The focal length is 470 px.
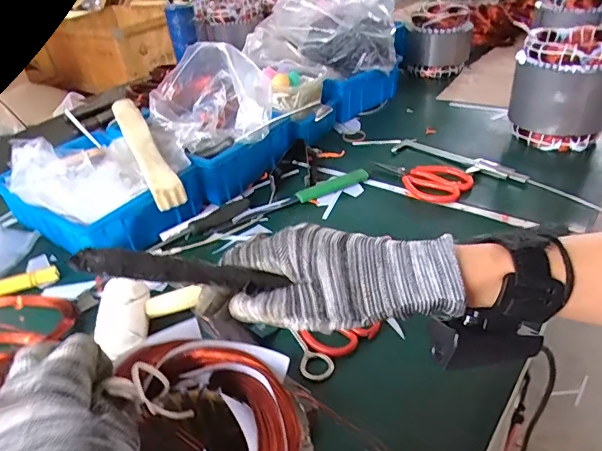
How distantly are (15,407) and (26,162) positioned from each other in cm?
54.5

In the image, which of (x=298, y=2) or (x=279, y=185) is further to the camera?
(x=298, y=2)

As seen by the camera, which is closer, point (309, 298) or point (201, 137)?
point (309, 298)

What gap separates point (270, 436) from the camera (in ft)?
0.859

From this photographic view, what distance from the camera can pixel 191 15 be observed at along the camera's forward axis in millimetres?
961

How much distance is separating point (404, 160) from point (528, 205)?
0.695ft

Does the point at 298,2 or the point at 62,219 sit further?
the point at 298,2

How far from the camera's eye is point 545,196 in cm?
65.8

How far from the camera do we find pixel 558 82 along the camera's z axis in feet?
2.289

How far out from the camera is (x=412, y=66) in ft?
3.673

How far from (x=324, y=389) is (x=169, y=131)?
471 mm

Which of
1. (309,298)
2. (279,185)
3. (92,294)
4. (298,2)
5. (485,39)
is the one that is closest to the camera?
(309,298)

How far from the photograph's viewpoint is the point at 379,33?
91.1 centimetres

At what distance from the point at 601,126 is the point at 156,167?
2.351 ft

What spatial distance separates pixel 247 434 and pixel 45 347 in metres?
0.120

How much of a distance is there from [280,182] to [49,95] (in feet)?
7.278

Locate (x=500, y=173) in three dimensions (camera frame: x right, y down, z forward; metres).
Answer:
(0.305, -0.079, 0.717)

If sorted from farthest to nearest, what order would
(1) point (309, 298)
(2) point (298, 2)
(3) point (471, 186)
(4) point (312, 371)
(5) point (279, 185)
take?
(2) point (298, 2)
(5) point (279, 185)
(3) point (471, 186)
(4) point (312, 371)
(1) point (309, 298)

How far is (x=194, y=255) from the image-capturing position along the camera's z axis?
648 mm

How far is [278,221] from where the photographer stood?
27.49 inches

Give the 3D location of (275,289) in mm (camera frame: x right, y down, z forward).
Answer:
(-15, 39, 287)

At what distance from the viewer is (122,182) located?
69.3 centimetres

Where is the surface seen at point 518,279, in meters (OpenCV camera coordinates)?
(0.123, 0.031, 0.265)
